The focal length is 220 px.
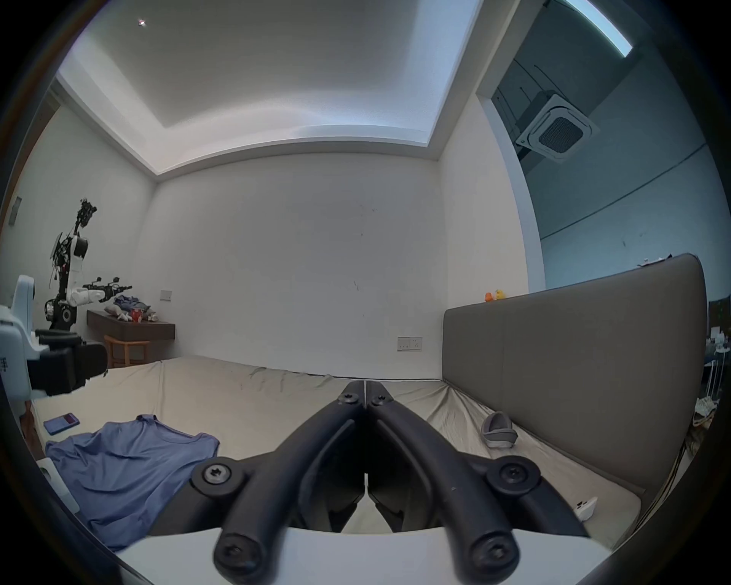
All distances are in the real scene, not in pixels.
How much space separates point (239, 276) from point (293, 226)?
0.595 meters

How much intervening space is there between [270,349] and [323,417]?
1.585 m

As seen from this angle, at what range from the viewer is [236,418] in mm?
674

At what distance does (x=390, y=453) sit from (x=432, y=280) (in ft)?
5.295

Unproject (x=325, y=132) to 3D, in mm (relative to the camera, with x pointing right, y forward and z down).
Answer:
(-359, 1579, -1441)

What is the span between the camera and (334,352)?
58.08 inches

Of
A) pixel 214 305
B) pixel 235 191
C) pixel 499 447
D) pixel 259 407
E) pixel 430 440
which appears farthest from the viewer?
pixel 235 191

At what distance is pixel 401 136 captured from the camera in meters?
1.580

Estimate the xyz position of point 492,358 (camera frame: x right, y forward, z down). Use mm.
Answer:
(564, 825, 290)

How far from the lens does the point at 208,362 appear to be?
138.6 cm

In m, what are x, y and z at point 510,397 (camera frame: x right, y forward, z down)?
(0.552, 0.642, 0.399)

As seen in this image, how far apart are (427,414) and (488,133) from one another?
160.9 cm

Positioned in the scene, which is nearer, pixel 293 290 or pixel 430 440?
pixel 430 440

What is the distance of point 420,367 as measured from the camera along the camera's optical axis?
4.831 feet

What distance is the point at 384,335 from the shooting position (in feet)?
4.960

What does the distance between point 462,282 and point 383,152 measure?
135.0cm

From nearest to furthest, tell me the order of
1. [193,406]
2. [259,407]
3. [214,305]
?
[193,406]
[259,407]
[214,305]

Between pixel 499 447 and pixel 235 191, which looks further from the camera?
pixel 235 191

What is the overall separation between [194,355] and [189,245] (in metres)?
1.011

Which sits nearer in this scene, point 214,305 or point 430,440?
point 430,440

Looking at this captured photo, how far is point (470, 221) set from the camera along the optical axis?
126.2cm

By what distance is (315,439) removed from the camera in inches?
2.46

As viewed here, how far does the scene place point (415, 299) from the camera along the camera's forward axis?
1567mm
